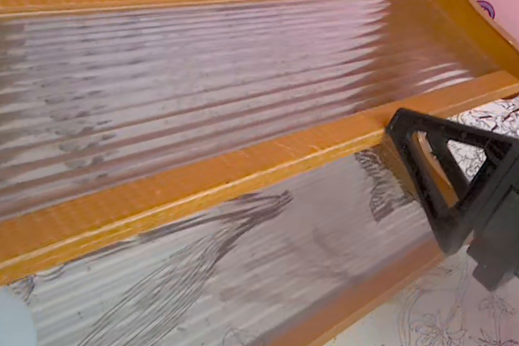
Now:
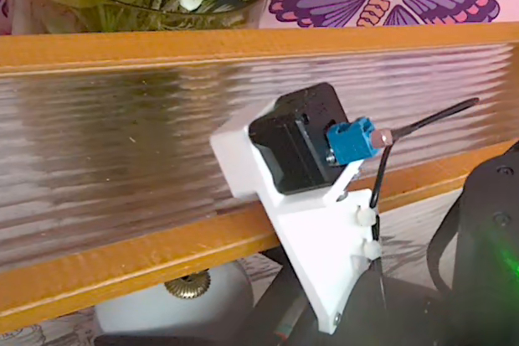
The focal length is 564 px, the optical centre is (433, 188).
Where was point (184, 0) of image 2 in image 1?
out of view
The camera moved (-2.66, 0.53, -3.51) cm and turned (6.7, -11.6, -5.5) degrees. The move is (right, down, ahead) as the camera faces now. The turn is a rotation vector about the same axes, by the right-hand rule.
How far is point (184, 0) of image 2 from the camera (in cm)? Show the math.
Same point in image 1: out of view, so can't triangulate
Depth by eye ≈ 35.5 cm
